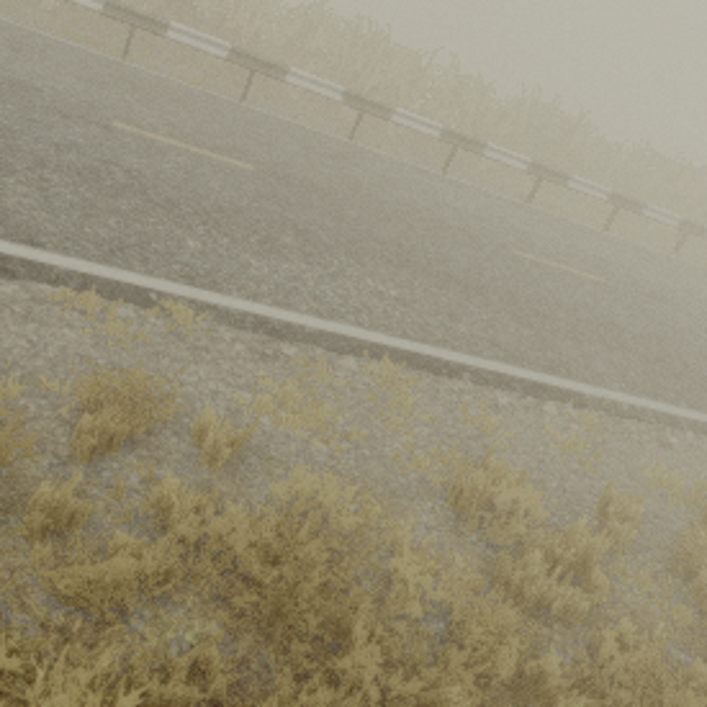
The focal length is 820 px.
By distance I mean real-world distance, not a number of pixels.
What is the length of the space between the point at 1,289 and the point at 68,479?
2.21m

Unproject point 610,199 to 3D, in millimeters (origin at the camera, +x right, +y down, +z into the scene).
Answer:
(5447, -3265, 16498)

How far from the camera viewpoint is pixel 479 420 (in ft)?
26.1

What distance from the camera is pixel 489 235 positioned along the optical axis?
1265 cm

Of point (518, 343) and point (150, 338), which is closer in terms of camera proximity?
point (150, 338)

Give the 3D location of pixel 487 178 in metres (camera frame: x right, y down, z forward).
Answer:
(2.87, -3.74, 16.94)

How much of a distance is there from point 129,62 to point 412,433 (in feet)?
30.1

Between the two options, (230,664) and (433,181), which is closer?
(230,664)

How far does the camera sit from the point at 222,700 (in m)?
4.82

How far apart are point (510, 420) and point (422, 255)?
3.14 meters

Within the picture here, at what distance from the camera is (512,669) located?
5.17 metres

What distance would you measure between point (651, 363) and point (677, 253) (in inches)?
322

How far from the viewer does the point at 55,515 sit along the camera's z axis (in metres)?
5.23

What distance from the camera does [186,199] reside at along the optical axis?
9.39 metres

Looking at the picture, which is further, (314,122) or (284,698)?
(314,122)

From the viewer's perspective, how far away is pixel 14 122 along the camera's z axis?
9.38 m

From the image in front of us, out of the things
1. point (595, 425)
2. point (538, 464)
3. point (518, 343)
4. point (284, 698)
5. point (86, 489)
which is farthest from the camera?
point (518, 343)

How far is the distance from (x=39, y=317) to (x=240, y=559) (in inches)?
119

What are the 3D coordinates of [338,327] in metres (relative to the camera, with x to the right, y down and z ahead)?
(-0.10, -0.29, 8.34)

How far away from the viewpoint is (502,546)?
259 inches

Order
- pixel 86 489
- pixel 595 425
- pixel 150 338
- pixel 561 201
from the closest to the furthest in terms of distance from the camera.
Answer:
pixel 86 489, pixel 150 338, pixel 595 425, pixel 561 201

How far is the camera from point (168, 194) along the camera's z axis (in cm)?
933
